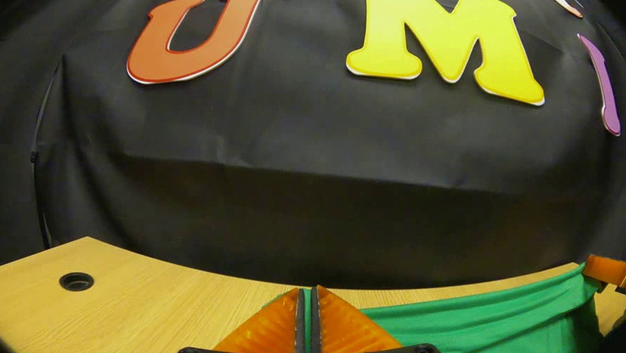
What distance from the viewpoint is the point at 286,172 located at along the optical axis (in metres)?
0.278

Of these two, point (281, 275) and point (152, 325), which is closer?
point (152, 325)

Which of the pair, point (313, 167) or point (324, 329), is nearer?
point (324, 329)

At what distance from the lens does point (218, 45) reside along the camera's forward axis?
1.013 feet

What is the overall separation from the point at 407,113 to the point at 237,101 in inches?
9.15

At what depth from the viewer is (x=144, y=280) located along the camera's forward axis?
0.215m

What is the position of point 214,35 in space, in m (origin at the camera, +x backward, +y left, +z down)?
(-0.312, 0.177, -0.297)

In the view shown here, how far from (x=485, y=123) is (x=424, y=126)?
11.1 cm

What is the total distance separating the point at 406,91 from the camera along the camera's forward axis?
27.1 centimetres

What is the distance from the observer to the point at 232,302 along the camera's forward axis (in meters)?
0.220

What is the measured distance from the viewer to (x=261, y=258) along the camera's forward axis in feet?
0.945

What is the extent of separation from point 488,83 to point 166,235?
1.876ft

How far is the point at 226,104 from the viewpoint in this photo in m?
0.295

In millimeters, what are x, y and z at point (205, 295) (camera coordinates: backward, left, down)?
(-224, 136, 164)

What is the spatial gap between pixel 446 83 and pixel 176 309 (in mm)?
484

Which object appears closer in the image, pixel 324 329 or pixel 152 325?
pixel 324 329

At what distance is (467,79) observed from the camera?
263 mm
